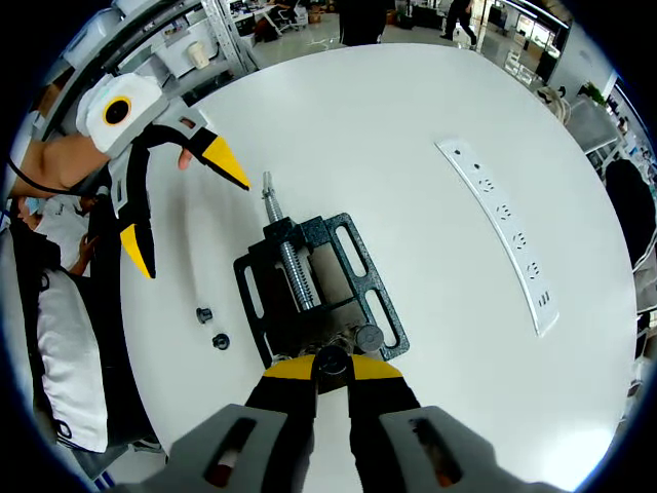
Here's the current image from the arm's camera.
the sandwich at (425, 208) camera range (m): sandwich not visible
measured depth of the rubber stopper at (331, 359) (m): 0.12
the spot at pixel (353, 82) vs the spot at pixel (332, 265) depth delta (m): 0.13
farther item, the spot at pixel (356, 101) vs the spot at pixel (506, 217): spot at pixel (356, 101)
